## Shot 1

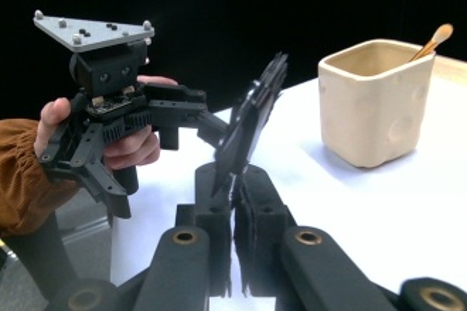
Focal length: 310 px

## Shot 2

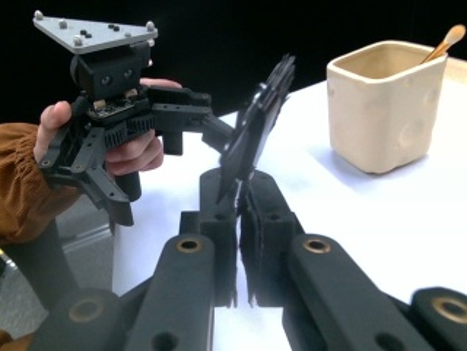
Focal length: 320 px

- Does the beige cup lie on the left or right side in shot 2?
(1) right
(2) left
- 1
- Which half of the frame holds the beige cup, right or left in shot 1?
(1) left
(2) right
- 2
